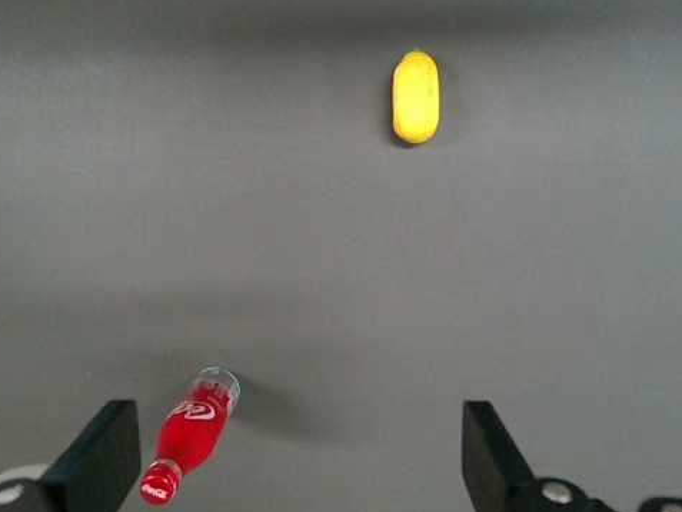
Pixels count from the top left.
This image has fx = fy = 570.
Could you estimate how far the point at (503,275) is from the camera?
A) 274 mm
B) 586 mm
C) 1254 mm
B
How far away does the point at (90,489) sit from the point where this was shot?
A) 118 mm
B) 72 mm
A
How far does the camera sit from the point at (649,60)?
A) 1457 mm
B) 2398 mm
C) 537 mm
D) 885 mm
C
Not the pixel distance, the real one: how far is the point at (90,489) from the point at (649,60)?
A) 269 mm
B) 590 mm
C) 398 mm
D) 182 mm
B
In this picture, how far from the camera is the point at (308,32)?
A) 535 mm
B) 84 mm
C) 288 mm
D) 156 mm
A
Relative to the camera, is the point at (378,465) nearer than the point at (478,89)?
A) Yes
B) No
B
what is distance of the point at (223,170) to the camera
A) 270 mm
B) 566 mm
B
In three-dimensional space, how far apart are the point at (223,170) and the point at (308,32)?
A) 160 mm
B) 311 mm
A
